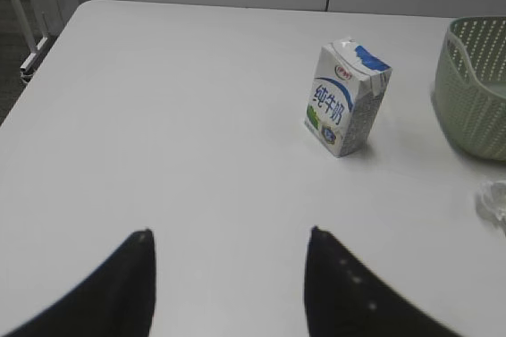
[request] For alignment with the basket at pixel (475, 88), what lateral step should the arm take?
(A) left: 0.24m
(B) right: 0.24m
[reply] B
[request] In the approach direction, what's the distance between the fingertips and the basket?
(A) 0.52m
(B) 0.32m
[reply] B
